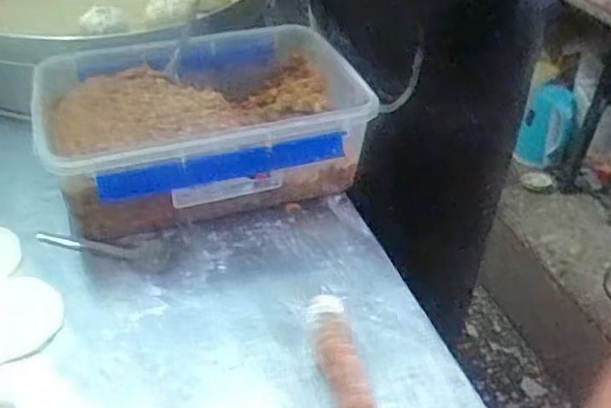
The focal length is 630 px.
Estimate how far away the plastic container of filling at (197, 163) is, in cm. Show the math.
Edge pixels: (38, 155), (377, 98)
True span parallel to the image plane: about 41.3 cm
Span in the image = sqrt((377 - 38)^2 + (155 - 98)^2) = 344 px
Depth = focal length * true span / span in the image = 630 * 41.3 / 344 = 75.6 cm
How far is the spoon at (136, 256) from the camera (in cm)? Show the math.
Edge pixels: (37, 239), (171, 248)
True span parallel to the image plane: about 14.4 cm
Span in the image = sqrt((171 - 37)^2 + (248 - 239)^2) = 134 px
Depth = focal length * true span / span in the image = 630 * 14.4 / 134 = 67.7 cm
